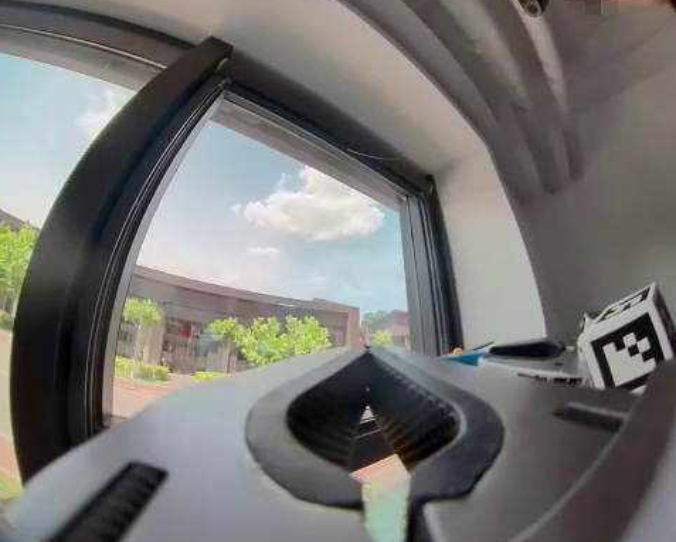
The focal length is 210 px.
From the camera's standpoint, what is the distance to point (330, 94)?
0.520 metres

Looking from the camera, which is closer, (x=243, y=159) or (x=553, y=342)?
(x=553, y=342)

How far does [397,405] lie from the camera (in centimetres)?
8.4

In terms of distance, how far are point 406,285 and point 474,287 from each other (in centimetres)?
27.3

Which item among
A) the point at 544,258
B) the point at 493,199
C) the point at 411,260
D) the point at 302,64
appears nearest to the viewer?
the point at 302,64

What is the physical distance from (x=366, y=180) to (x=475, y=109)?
613mm

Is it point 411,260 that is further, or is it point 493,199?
point 411,260

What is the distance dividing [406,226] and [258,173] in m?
0.579

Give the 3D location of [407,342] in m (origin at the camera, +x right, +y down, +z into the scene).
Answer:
(0.265, 0.286, 0.797)

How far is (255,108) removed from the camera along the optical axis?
1.618 feet

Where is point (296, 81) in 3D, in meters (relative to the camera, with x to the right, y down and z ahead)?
(-0.138, -0.546, 0.483)

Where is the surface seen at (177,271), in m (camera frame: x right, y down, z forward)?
(-0.393, 0.011, 0.472)

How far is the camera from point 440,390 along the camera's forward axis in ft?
0.215

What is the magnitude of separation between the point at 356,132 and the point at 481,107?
62.8 centimetres

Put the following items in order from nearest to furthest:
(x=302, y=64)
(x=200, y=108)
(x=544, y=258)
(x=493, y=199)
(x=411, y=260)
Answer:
(x=200, y=108) < (x=302, y=64) < (x=493, y=199) < (x=411, y=260) < (x=544, y=258)

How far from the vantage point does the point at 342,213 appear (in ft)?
2.407

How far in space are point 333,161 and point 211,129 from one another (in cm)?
40.5

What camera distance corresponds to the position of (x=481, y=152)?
61.8 centimetres

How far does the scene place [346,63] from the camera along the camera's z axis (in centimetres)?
42.1

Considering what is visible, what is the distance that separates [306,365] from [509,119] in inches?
48.36

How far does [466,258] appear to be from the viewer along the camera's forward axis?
634 millimetres

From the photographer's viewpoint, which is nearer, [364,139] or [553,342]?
[553,342]

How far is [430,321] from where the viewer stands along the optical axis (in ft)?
2.153
